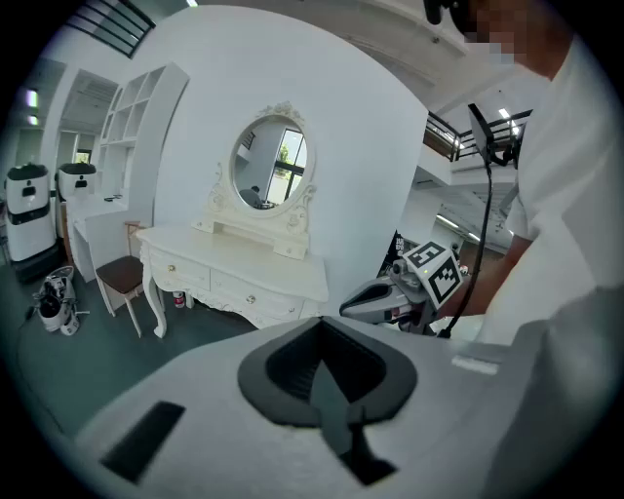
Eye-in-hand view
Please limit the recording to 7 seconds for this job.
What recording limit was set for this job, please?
7 seconds
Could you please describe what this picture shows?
A fisheye view over a grey gripper shows a cream dressing table with an oval mirror against a white wall, a brown-seated chair, robot-like machines on the left, and a person in a white top on the right holding a device with black-and-white markers.
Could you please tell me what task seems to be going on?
Possibly recording a demonstration with hand-held grippers
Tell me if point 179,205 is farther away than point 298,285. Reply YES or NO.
YES.
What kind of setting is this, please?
It is an indoor space with white walls and a dark greenish floor.
